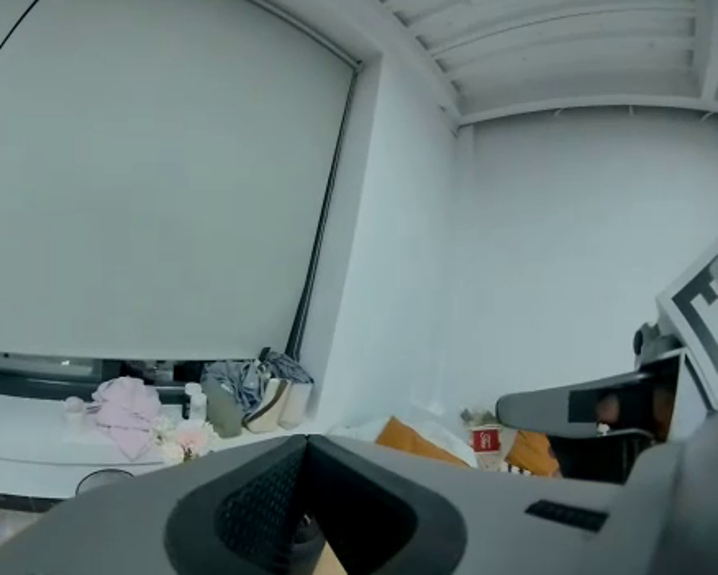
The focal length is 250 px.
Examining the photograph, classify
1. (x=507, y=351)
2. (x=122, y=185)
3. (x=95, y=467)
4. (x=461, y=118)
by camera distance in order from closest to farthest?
1. (x=95, y=467)
2. (x=122, y=185)
3. (x=507, y=351)
4. (x=461, y=118)

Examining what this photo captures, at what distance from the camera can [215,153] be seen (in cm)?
78.2

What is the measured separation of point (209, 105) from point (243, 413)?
1181 millimetres

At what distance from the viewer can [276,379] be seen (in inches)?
33.69

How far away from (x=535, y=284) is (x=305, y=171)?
4.516 feet

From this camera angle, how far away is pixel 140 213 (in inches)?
23.82

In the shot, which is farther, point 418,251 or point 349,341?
point 418,251

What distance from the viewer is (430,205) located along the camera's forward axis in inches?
58.88

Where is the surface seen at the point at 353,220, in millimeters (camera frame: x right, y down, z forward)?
(-21, -300, 1103)

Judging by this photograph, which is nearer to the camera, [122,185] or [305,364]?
[122,185]

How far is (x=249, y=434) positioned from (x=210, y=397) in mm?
220

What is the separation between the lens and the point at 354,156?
1174 millimetres

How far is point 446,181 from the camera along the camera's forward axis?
5.390ft

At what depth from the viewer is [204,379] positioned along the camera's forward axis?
30.71 inches

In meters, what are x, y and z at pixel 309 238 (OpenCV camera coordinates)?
(-0.236, -0.242, 1.177)

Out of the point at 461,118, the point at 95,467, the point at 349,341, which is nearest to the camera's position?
the point at 95,467

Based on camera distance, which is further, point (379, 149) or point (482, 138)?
point (482, 138)

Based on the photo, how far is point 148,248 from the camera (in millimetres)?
637

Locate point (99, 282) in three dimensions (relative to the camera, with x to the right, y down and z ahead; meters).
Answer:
(-0.797, -0.043, 0.516)

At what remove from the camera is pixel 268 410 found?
0.817 m

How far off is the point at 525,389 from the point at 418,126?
161.1 cm

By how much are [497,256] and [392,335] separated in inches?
33.26

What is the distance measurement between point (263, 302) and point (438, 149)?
4.791 ft
